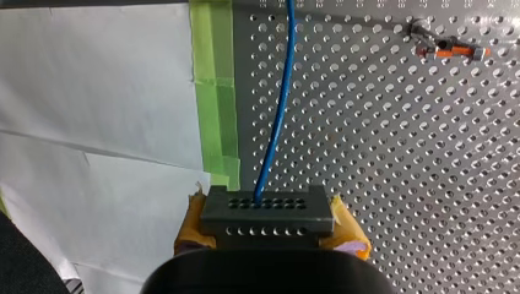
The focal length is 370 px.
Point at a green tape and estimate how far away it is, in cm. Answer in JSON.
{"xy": [211, 14], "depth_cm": 41.1}
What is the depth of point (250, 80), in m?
0.430
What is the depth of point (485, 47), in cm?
36.1
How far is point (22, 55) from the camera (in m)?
0.501
